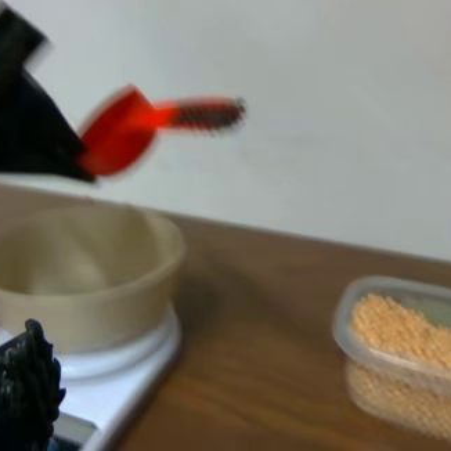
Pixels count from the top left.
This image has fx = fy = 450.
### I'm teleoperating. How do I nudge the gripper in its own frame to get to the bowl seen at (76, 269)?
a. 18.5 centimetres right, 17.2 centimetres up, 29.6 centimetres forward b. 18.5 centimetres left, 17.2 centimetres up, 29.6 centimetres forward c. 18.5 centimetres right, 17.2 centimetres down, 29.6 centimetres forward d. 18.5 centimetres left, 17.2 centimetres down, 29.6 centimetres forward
d. 18.5 centimetres left, 17.2 centimetres down, 29.6 centimetres forward

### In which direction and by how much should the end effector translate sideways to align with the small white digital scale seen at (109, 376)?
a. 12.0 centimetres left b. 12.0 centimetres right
a. 12.0 centimetres left

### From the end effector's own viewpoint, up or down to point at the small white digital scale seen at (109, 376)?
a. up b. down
b. down

